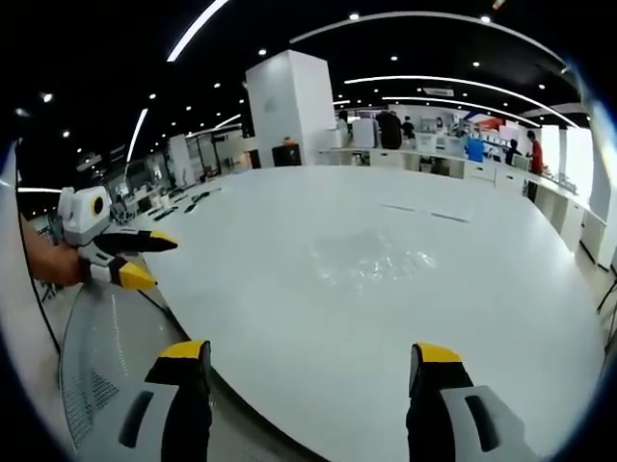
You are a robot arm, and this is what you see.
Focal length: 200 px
**Question:** Which is nearer in depth, the spot at pixel [390, 221] or the spot at pixel [452, 198]?
**Answer:** the spot at pixel [390, 221]

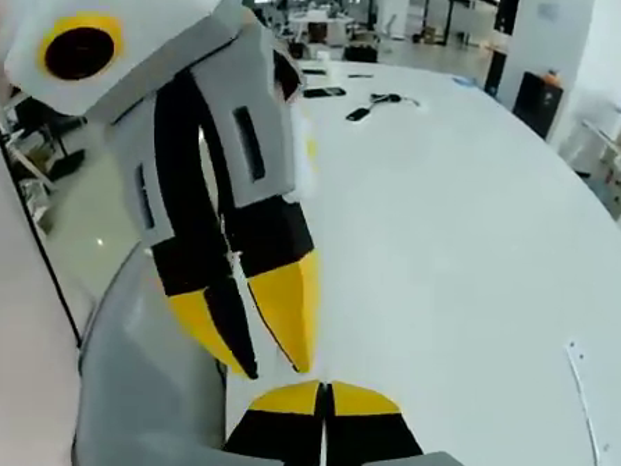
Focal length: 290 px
**Question:** Which is nearer in depth, the spot at pixel [393, 298] or the spot at pixel [316, 412]?
**Answer:** the spot at pixel [316, 412]

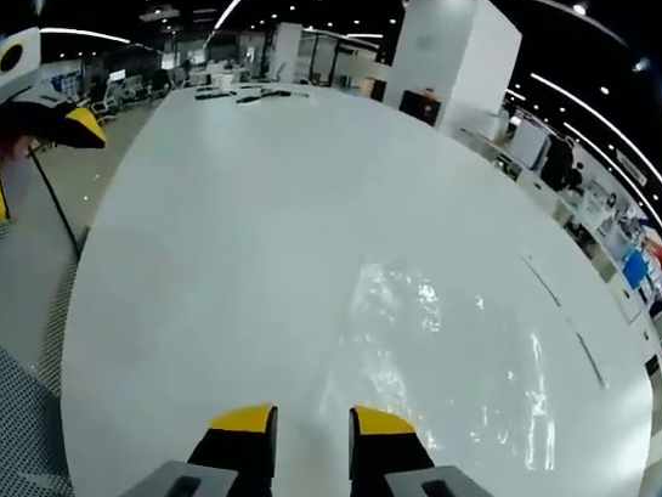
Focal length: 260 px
**Question:** Which is nearer in depth, the spot at pixel [301, 360] or the spot at pixel [124, 259]?
**Answer:** the spot at pixel [301, 360]

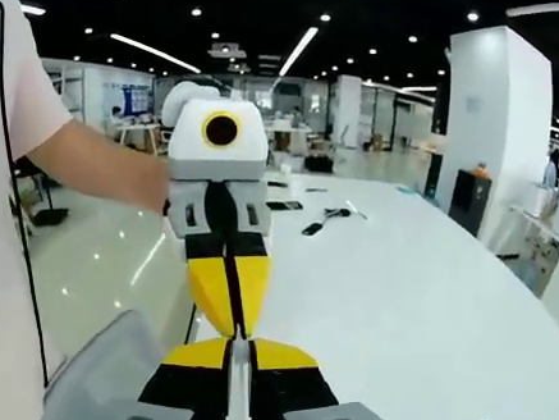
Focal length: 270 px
**Question:** Which is nearer in depth, the spot at pixel [113, 106] or the spot at pixel [408, 210]?
**Answer:** the spot at pixel [408, 210]

